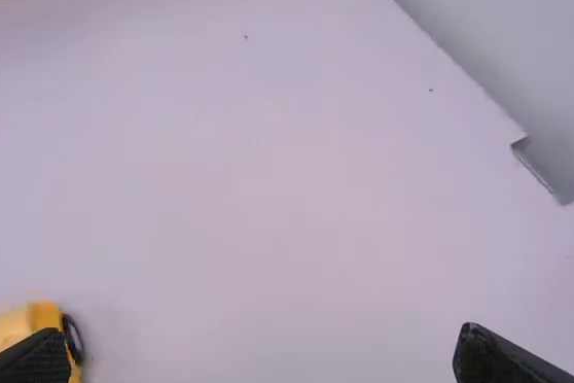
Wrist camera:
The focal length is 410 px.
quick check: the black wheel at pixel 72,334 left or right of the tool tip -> left
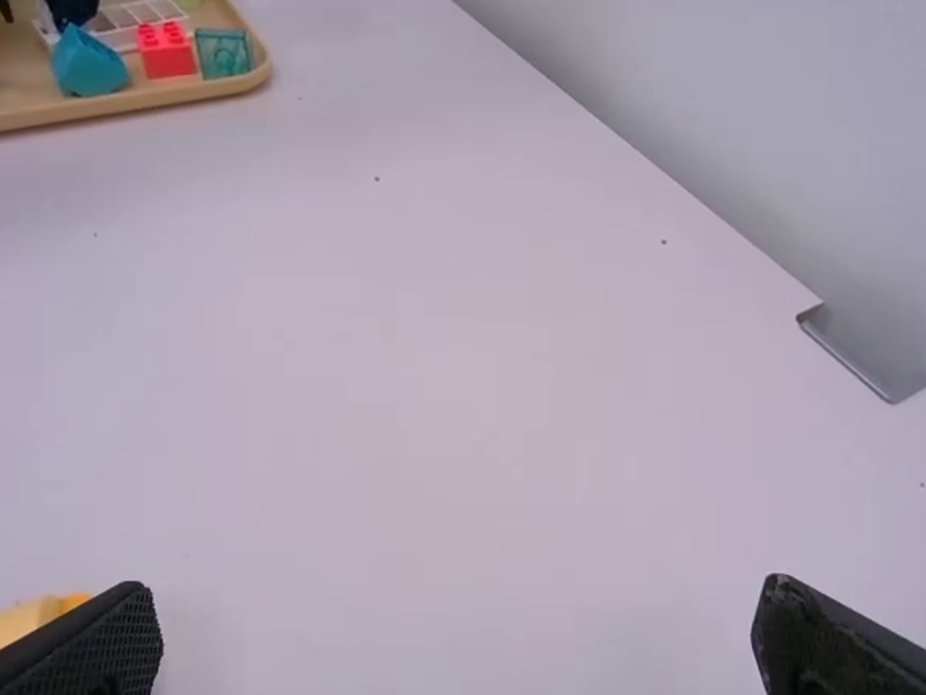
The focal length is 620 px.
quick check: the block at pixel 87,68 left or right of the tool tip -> left
